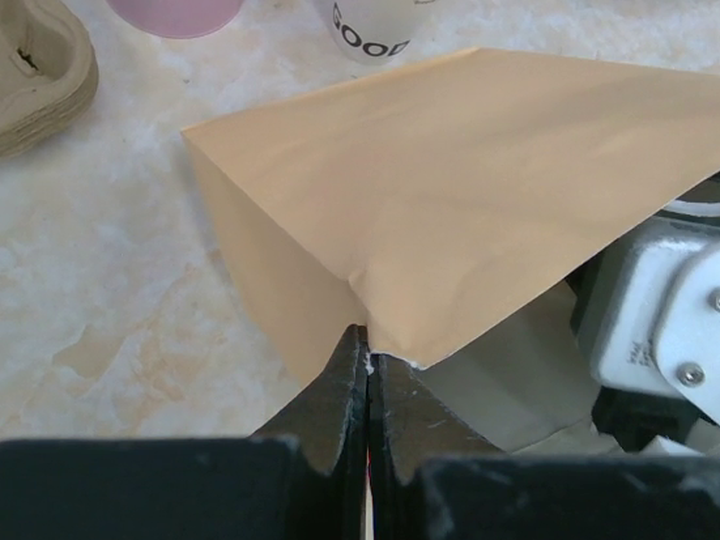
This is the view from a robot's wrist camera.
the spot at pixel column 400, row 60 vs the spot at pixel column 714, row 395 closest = spot at pixel column 714, row 395
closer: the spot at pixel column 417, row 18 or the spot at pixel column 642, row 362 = spot at pixel column 642, row 362
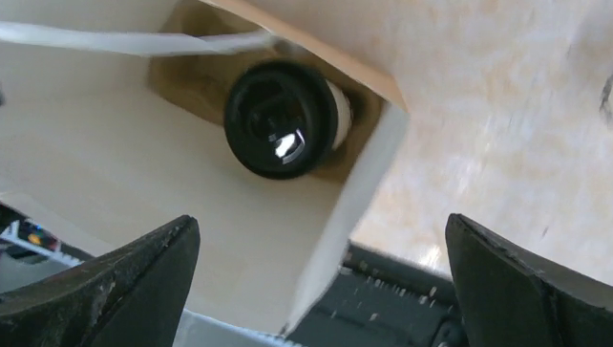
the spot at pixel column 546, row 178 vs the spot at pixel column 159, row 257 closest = spot at pixel column 159, row 257
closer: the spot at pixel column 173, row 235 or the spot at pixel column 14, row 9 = spot at pixel column 173, row 235
